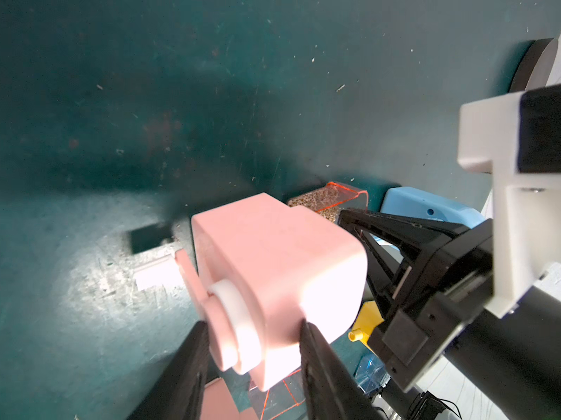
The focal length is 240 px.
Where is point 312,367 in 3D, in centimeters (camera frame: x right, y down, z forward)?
(1.0, 4.8, 8.0)

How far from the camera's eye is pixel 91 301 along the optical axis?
11.1cm

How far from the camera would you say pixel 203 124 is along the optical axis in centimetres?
11.7

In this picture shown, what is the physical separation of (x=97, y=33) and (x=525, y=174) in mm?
160

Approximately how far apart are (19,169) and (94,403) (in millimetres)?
136

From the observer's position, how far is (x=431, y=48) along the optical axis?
223 mm

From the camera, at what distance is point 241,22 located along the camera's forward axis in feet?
0.367

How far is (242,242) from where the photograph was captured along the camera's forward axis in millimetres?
101

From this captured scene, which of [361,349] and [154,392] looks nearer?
[154,392]

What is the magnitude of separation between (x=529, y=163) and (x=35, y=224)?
18.5cm

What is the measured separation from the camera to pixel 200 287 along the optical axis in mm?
98

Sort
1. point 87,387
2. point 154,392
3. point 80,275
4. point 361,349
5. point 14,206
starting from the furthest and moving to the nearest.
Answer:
point 361,349 → point 87,387 → point 80,275 → point 14,206 → point 154,392

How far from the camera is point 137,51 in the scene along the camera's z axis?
0.294 ft

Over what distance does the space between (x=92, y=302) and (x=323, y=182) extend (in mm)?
167

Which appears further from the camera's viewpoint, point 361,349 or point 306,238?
point 361,349

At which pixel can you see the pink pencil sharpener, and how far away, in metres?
[272, 254], 0.096 metres

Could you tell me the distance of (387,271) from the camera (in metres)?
0.172

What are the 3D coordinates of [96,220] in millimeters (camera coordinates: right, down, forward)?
(-85, 5, 101)
